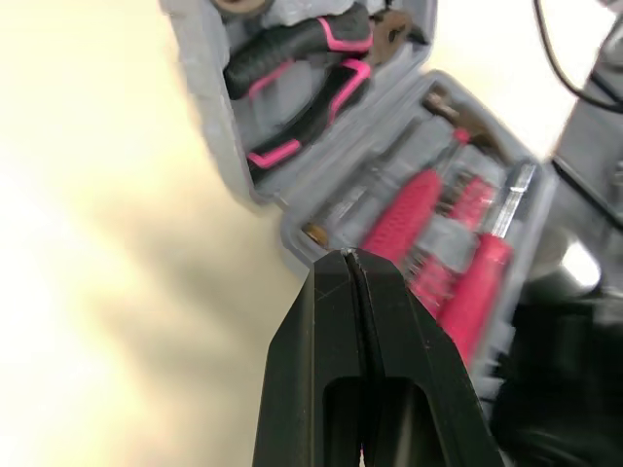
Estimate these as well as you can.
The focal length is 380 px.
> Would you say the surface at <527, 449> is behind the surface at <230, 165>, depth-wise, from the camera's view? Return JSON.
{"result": true}
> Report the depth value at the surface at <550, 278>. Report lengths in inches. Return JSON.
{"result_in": 13.9}
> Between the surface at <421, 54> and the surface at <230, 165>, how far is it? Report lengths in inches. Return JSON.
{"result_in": 7.4}
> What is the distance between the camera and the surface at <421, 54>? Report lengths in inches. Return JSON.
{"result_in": 10.7}
